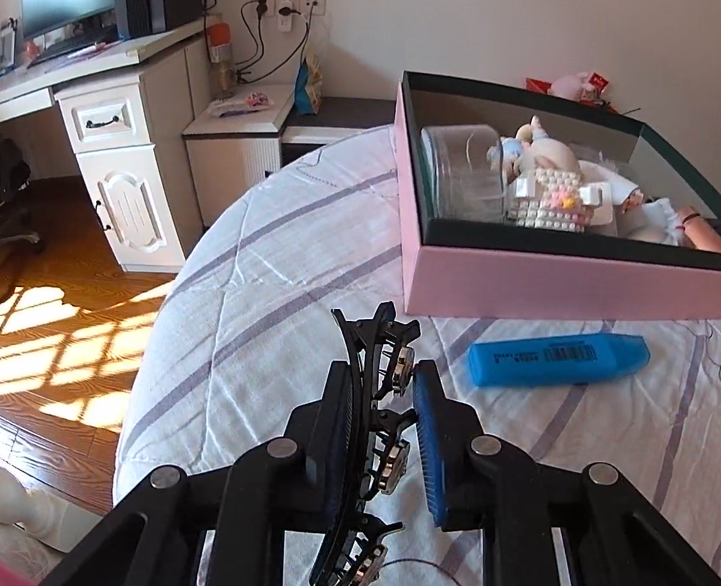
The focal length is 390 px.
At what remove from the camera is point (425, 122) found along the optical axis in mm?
342

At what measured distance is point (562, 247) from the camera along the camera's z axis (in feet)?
0.54

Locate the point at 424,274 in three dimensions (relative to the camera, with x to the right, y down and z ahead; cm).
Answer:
(2.9, -0.8, 17.8)

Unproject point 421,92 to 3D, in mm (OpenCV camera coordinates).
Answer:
(56, -186, 324)

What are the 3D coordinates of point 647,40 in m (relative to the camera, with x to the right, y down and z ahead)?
(1.120, -0.979, 0.955)

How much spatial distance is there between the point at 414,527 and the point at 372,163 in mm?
259

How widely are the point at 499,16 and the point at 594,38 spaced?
0.39 m

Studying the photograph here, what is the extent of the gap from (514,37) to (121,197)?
138.4 cm

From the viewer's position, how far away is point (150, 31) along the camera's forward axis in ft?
2.57

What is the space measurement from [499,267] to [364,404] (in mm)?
99

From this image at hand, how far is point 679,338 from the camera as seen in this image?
0.19 meters

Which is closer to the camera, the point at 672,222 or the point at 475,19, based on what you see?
the point at 672,222

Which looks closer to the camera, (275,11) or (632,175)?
(632,175)

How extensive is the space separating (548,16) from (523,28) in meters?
0.11

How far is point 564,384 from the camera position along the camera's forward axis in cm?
16.5

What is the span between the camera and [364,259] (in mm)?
220

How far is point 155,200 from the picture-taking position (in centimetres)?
97.1

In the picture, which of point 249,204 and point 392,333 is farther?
point 249,204

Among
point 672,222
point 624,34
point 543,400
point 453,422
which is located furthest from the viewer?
point 624,34

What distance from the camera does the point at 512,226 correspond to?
6.26 inches

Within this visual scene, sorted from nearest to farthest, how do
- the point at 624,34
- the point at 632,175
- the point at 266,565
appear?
the point at 266,565
the point at 632,175
the point at 624,34

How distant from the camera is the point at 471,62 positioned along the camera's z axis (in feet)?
3.76

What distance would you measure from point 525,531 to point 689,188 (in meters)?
0.37
